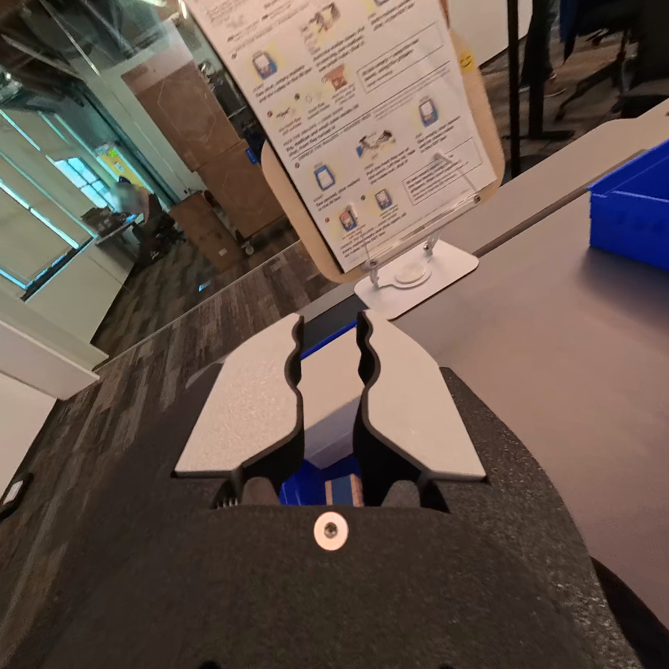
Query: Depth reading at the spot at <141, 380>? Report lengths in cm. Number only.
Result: 234
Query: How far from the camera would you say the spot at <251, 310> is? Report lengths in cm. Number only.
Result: 233
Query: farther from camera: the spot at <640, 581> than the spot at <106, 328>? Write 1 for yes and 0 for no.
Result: 0
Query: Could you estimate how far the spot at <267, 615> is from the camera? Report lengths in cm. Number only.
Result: 4
